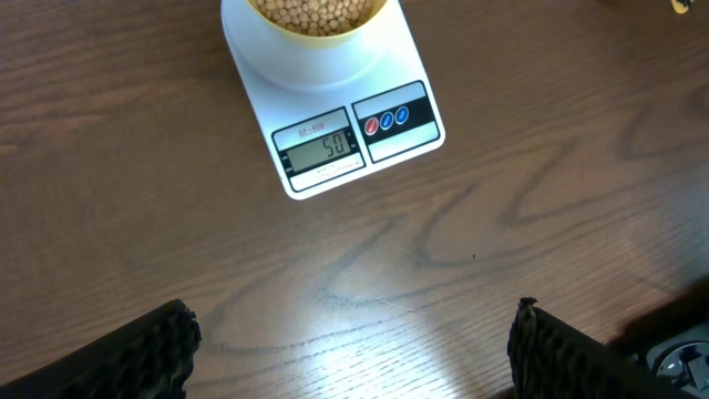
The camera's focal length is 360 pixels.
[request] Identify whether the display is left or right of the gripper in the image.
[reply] Left.
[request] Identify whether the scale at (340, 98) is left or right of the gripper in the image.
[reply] Left.
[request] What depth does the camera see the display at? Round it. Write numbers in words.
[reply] Thirty-one centimetres.
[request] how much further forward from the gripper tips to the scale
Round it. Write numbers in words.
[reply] Twenty-four centimetres.
